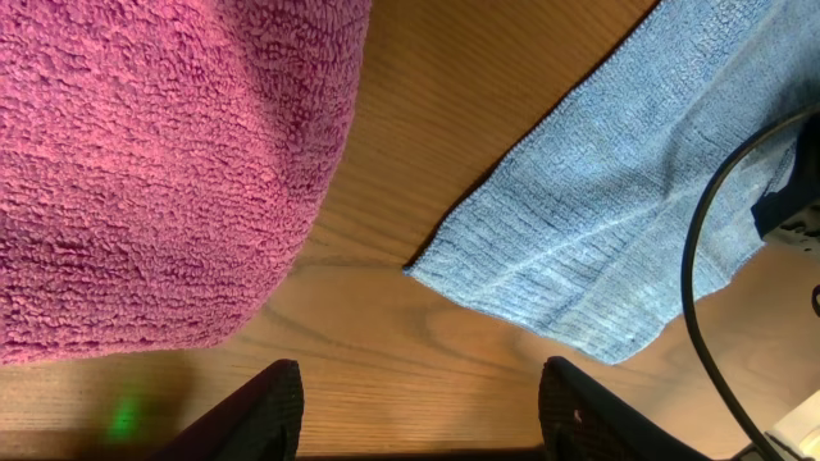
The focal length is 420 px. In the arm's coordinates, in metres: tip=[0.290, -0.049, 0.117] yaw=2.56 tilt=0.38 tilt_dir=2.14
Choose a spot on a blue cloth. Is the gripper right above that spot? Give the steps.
Blue cloth: at (554, 251)
Where the gripper would land: (317, 154)
Gap right in the image: about 0.151 m
Gap up in the image: about -0.092 m
Image right, in the arm's axes = (cos(yaw), sin(yaw)) = (cos(2.56), sin(2.56)) = (-0.836, 0.549)
Image up, in the arm's axes = (-sin(yaw), cos(yaw)) = (-0.549, -0.836)
Move = gap right * image right + gap up * image up = 0.151 * (-0.836, 0.549) + (-0.092) * (-0.549, -0.836) = (-0.076, 0.160) m
New position = tip + move = (0.290, -0.049) + (-0.076, 0.160) = (0.214, 0.111) m
Length of the move = sqrt((-0.076)^2 + 0.160^2) = 0.177 m
Lined up (within 0.02 m)? 0.177 >= 0.02, so no
